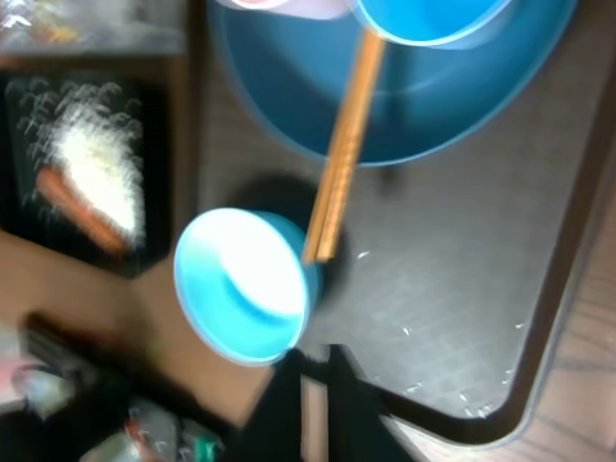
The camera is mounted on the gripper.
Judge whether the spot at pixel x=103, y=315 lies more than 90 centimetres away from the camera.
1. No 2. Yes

1

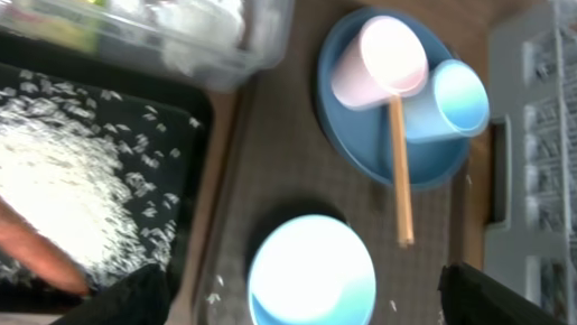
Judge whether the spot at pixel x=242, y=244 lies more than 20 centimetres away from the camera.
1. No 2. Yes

2

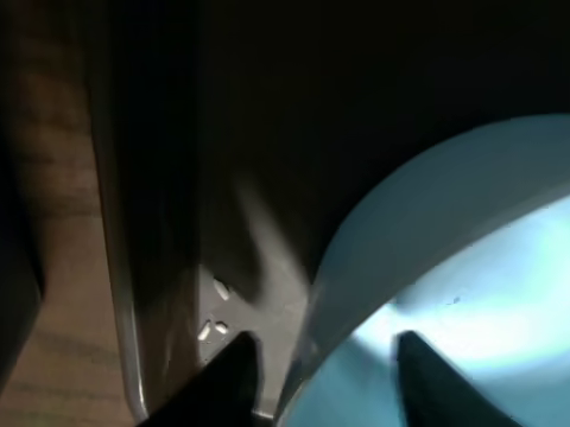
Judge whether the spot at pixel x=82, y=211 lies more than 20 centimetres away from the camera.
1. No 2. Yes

1

